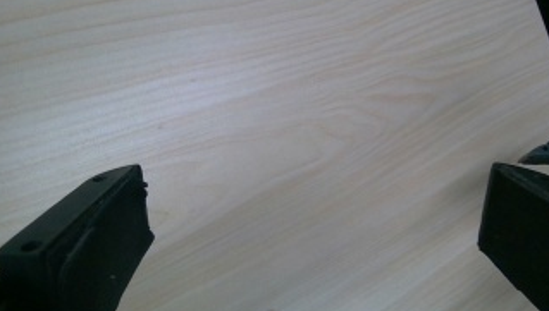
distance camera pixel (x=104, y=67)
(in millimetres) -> I'd estimate 218 millimetres.
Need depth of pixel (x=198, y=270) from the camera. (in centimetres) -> Roughly 23 centimetres from the viewpoint.
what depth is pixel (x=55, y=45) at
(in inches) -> Close to 8 inches.
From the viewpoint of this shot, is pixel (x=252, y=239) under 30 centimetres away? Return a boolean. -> True
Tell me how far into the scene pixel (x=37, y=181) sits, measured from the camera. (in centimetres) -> Around 20 centimetres.
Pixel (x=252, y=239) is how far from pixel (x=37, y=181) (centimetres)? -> roughly 13 centimetres
